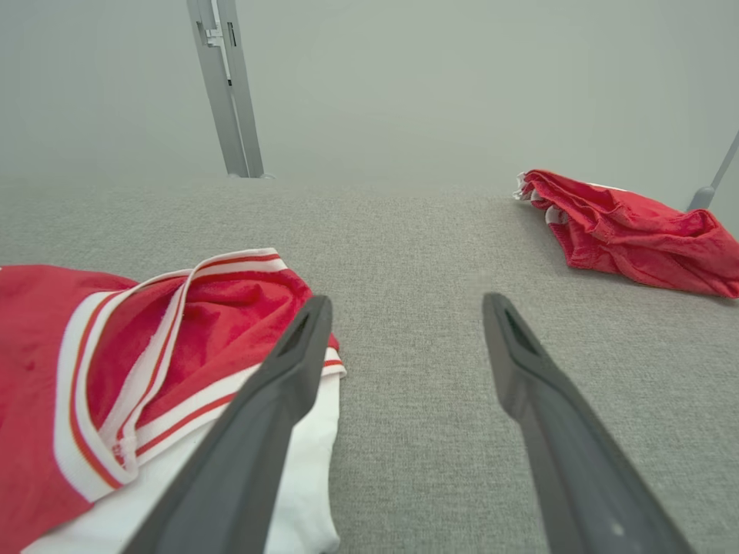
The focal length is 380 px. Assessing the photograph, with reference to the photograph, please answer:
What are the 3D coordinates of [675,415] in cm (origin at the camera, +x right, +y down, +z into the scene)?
(16.6, 7.5, 19.3)

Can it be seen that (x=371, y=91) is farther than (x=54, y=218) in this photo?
Yes

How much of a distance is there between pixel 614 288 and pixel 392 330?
177 mm

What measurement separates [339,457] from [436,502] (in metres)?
0.047

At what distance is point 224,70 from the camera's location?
0.669 meters

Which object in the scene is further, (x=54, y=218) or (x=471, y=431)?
(x=54, y=218)

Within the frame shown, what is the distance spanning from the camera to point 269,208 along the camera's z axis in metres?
0.361

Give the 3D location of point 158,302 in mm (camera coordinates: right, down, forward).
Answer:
(-119, 14, 218)

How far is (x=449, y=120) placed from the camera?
70.5cm

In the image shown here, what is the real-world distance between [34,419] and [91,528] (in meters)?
0.051

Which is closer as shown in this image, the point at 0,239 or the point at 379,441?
the point at 379,441

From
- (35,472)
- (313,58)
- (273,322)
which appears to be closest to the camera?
(35,472)

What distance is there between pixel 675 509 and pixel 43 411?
0.899ft

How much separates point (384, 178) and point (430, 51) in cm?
24.3

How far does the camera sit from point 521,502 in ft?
0.524

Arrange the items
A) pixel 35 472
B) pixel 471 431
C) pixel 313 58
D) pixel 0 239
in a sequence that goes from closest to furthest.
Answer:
pixel 35 472 → pixel 471 431 → pixel 0 239 → pixel 313 58

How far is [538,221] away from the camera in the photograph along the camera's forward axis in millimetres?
356

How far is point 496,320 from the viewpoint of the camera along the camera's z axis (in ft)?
0.305

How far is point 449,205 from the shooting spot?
38.5cm

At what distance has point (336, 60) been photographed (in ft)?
2.138

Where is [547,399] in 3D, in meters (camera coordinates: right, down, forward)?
(0.035, 0.024, 0.072)

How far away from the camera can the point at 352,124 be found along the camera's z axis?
0.715 meters
